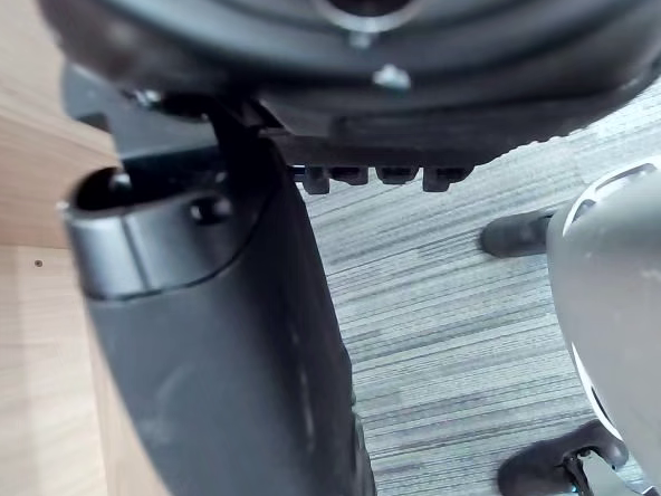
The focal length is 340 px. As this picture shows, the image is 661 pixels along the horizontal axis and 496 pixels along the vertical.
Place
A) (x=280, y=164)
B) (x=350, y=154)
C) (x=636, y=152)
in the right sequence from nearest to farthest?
(x=280, y=164)
(x=350, y=154)
(x=636, y=152)

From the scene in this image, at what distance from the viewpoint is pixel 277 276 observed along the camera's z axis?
0.055 metres

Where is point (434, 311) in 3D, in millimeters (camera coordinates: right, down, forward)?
(179, 109, 567)

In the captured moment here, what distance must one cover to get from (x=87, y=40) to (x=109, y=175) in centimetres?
1.8

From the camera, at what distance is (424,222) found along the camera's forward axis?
58.6 cm

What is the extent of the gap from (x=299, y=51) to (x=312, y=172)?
6.7 cm

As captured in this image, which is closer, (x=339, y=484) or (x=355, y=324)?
(x=339, y=484)

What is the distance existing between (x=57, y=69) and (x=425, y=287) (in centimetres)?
54.8

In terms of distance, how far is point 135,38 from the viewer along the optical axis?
4.4 cm

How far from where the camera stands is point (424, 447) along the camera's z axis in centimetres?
55.4

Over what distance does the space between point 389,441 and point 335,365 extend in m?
0.601

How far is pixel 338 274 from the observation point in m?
0.641

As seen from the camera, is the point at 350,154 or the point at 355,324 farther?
the point at 355,324

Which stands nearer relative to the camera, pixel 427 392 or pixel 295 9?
pixel 295 9

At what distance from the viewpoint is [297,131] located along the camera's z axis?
0.068 meters

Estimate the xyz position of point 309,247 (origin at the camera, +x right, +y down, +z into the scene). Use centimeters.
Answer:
(-0.4, 0.0, 7.0)

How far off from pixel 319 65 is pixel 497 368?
0.587 metres

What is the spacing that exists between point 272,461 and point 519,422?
1.935 feet

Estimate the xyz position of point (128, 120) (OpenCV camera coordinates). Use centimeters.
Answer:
(-3.0, -1.9, 5.0)

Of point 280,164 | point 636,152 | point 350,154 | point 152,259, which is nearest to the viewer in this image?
point 152,259

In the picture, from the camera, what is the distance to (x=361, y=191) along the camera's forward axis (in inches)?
25.10

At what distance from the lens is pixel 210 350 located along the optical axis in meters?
0.047

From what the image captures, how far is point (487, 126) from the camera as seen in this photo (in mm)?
65
